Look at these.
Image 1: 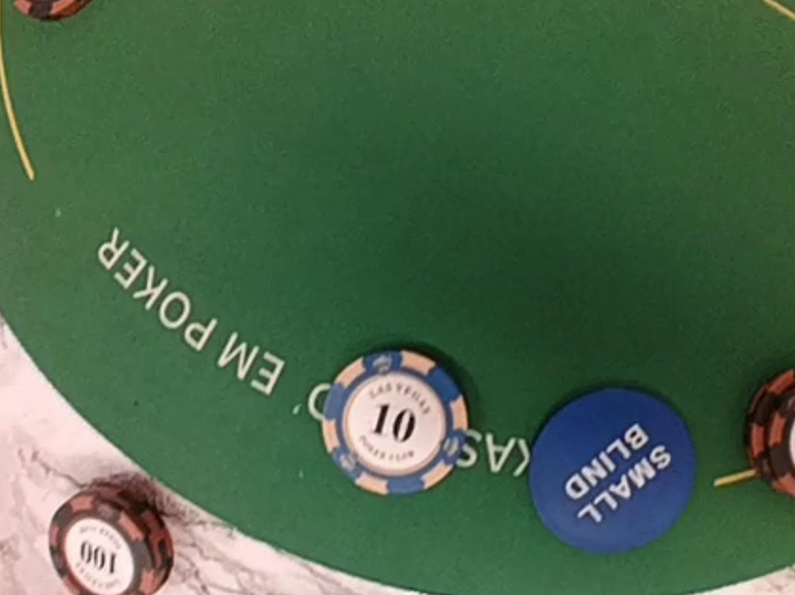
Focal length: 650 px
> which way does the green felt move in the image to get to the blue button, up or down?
down
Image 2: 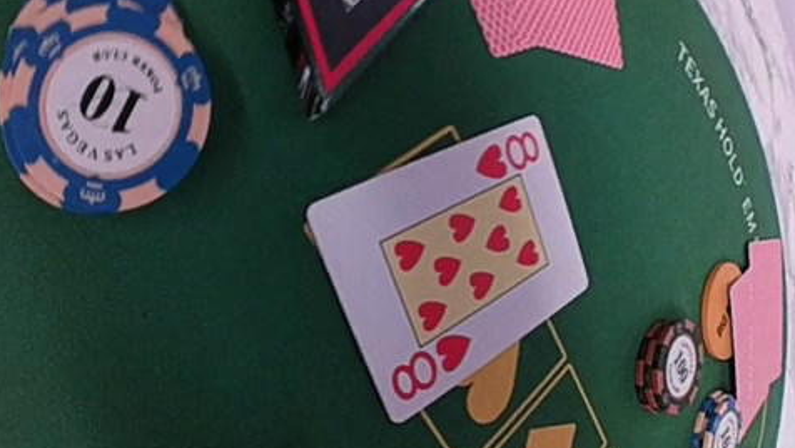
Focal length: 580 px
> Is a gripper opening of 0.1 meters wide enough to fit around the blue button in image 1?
yes
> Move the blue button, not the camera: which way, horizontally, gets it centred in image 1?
left
